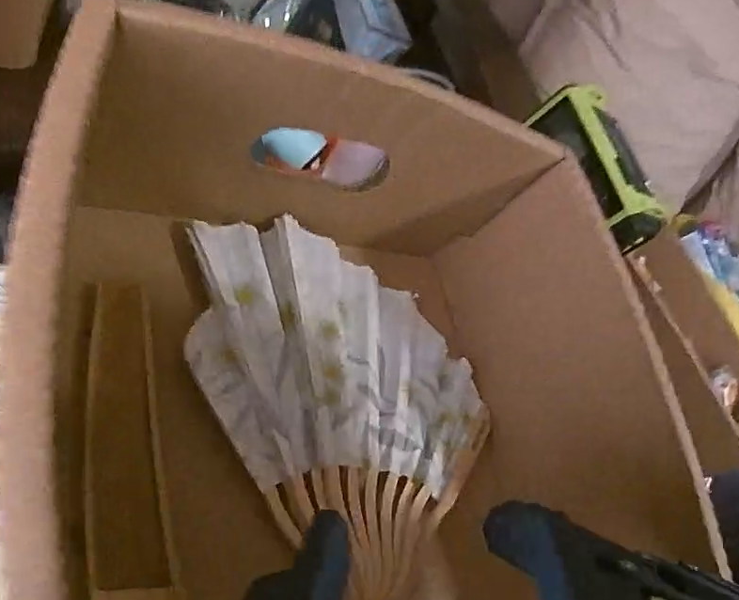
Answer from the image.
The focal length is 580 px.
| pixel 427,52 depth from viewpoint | 739 millimeters |
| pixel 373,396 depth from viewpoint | 264 millimeters |
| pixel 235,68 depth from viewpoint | 202 millimeters |
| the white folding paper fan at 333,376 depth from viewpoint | 258 millimeters |
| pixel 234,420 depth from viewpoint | 223 millimeters |
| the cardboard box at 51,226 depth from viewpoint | 117 millimeters |
